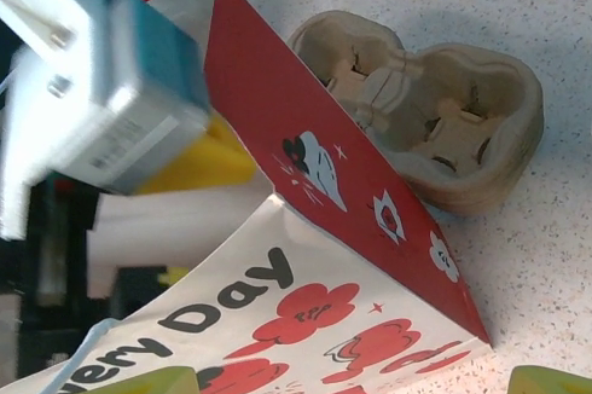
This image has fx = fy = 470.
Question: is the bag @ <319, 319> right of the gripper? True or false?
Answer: False.

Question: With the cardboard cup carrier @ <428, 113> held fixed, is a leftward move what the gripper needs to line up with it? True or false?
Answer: False.

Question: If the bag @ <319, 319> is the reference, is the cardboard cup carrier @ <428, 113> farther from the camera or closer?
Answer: Farther.

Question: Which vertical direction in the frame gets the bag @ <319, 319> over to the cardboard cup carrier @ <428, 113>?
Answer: Up.

